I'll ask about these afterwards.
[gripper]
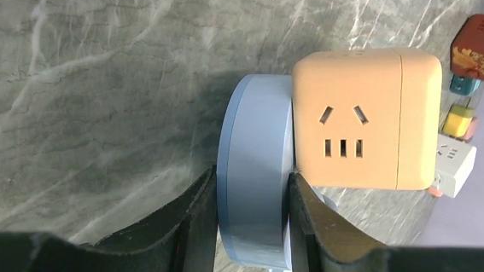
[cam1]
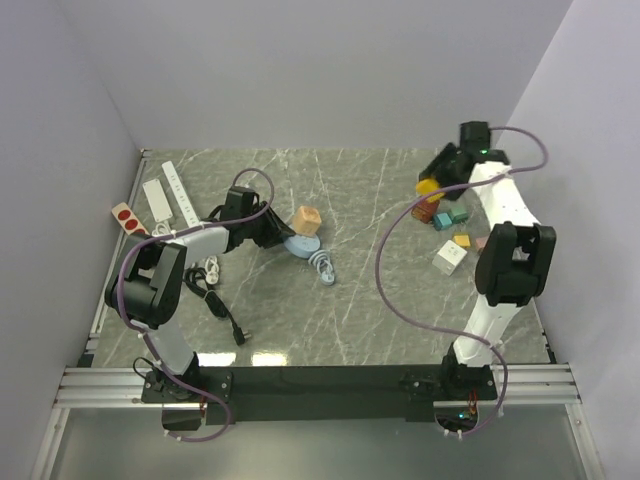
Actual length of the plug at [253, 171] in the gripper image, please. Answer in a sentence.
The overall length of the plug at [253, 171] in the gripper image works out to 8.7 cm.

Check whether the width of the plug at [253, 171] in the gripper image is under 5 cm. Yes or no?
yes

